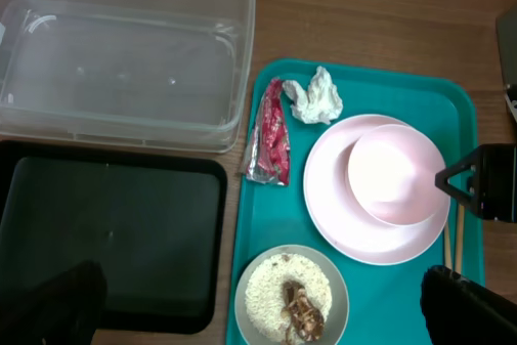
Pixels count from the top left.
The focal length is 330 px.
Compare the wooden chopstick at pixel (459, 239) and the plate at pixel (381, 244): which is nearer the fingertips? -> The plate
Compare the red wrapper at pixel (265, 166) and the black tray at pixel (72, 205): which is nearer the fingertips? -> The red wrapper
What is the remaining forward travel for the fingers to reach the bowl at pixel (394, 160)? -> 0.316 meters
Is the bowl at pixel (394, 160) sitting left or right of the fingertips? -> Right
